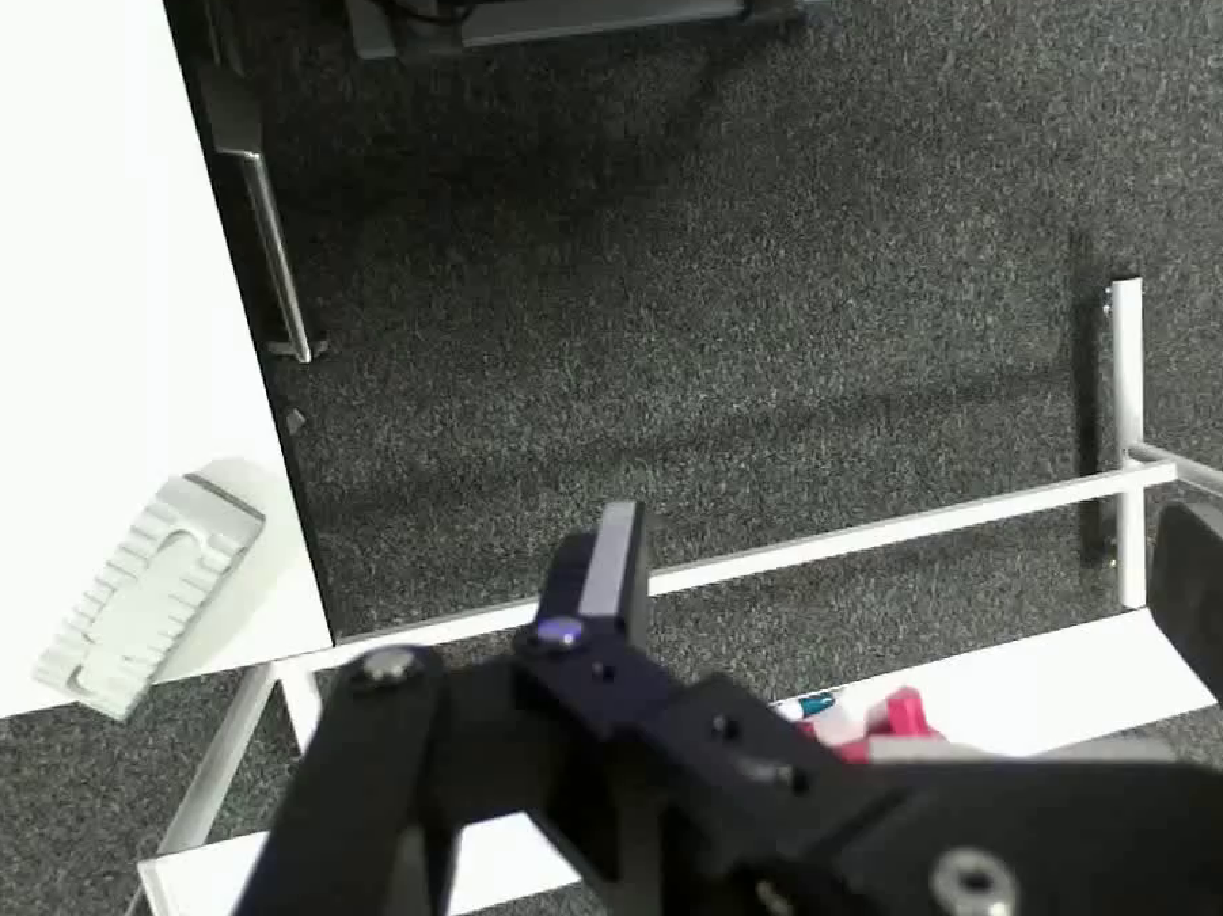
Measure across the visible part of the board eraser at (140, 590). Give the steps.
Actual size ≈ 5.2 cm
Edges: (104, 564), (190, 626)
Size in pixels = √((190 - 104)² + (626 - 564)²) = 106 px
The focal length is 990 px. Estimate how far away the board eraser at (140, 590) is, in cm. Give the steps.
Depth = focal length × actual size / size in pixels = 990 × 5.2 / 106 = 48.6 cm
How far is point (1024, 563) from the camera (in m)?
1.572
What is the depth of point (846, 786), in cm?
8.7
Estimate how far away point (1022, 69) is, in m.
1.396
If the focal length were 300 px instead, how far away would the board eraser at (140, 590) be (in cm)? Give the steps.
Depth = focal length × actual size / size in pixels = 300 × 5.2 / 106 = 14.7 cm
